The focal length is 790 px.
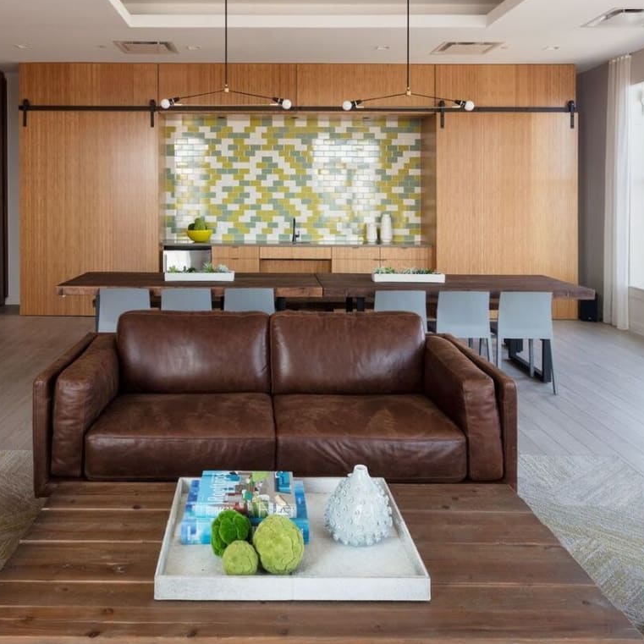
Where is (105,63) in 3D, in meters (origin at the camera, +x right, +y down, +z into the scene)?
(-2.37, -2.84, 8.42)

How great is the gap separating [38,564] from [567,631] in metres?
1.27

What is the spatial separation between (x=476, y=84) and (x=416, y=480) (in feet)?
21.4

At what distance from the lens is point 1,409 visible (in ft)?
16.2

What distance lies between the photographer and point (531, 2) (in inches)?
239

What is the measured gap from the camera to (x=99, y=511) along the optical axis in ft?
7.64

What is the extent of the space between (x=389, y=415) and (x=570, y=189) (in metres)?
6.41

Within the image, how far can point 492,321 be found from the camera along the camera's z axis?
6.78 metres

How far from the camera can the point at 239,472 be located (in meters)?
2.47

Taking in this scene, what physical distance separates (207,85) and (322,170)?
1.70m

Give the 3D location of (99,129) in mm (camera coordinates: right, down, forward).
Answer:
(-2458, -2130, 8509)

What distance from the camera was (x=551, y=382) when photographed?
5813mm

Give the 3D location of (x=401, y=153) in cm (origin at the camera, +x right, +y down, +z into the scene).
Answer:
(95, -201, 933)

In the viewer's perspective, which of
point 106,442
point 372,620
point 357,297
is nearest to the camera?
point 372,620

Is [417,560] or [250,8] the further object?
[250,8]

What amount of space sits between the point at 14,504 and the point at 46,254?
582 centimetres

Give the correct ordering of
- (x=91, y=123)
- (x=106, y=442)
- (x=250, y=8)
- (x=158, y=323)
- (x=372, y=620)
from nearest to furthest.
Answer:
1. (x=372, y=620)
2. (x=106, y=442)
3. (x=158, y=323)
4. (x=250, y=8)
5. (x=91, y=123)

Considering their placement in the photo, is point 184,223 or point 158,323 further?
point 184,223

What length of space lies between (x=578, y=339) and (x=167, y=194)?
4.88m

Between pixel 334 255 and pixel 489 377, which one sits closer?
pixel 489 377

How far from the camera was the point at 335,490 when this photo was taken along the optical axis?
2.21 meters

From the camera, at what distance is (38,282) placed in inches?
344

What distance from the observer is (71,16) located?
21.1 ft
